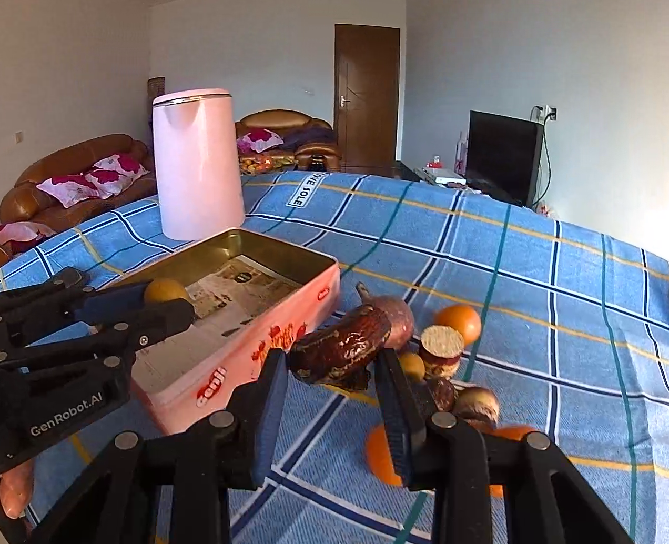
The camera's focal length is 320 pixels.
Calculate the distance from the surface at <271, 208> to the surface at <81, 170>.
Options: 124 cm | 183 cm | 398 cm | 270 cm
270 cm
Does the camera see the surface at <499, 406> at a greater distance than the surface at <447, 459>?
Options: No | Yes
Yes
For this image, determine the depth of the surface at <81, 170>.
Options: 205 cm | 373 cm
205 cm
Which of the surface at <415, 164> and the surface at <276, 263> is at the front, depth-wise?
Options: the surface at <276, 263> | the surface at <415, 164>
the surface at <276, 263>
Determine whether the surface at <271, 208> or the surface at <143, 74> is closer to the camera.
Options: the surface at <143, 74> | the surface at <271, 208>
the surface at <271, 208>
